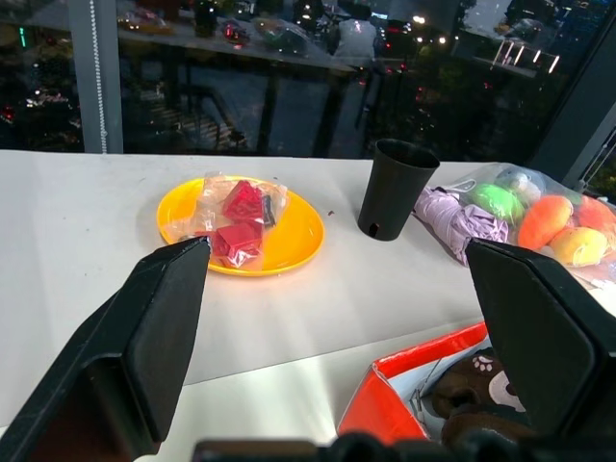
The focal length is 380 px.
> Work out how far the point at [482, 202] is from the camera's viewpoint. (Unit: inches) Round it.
21 in
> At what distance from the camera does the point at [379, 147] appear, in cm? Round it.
44 cm
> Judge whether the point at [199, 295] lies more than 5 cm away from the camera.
Yes
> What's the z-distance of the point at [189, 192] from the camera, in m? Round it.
0.42 m
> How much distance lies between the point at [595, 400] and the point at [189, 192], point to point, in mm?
407 mm
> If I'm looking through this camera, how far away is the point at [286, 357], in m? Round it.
0.30 m
